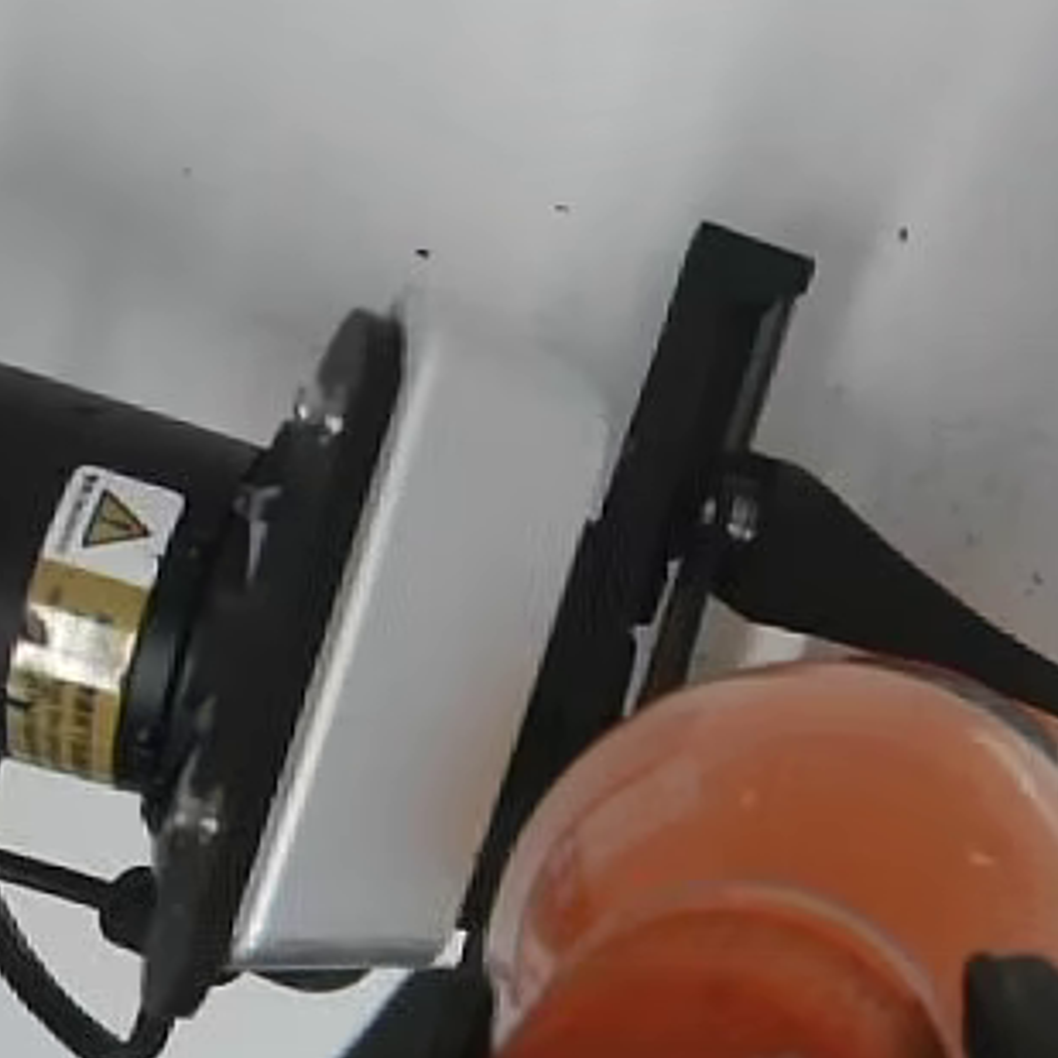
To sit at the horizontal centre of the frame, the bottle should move left.
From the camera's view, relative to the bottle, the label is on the left.
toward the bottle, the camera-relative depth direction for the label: closer
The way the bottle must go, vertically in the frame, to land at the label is up.
